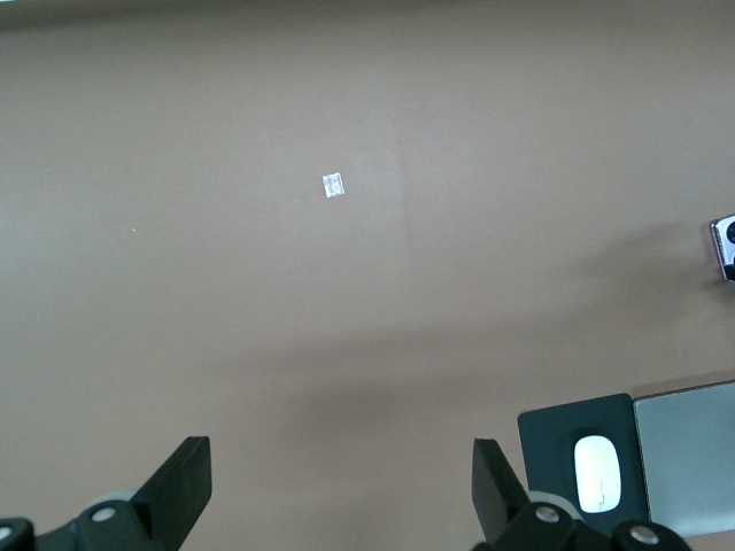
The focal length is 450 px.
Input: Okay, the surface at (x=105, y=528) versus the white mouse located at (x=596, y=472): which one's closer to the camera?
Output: surface at (x=105, y=528)
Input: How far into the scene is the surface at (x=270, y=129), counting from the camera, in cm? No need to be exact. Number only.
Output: 59
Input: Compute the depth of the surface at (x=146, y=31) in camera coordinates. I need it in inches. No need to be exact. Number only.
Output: 23
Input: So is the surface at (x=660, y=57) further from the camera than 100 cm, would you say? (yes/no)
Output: No
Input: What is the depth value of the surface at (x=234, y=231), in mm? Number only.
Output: 603
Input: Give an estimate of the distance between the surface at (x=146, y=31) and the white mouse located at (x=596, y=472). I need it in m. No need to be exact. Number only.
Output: 0.85
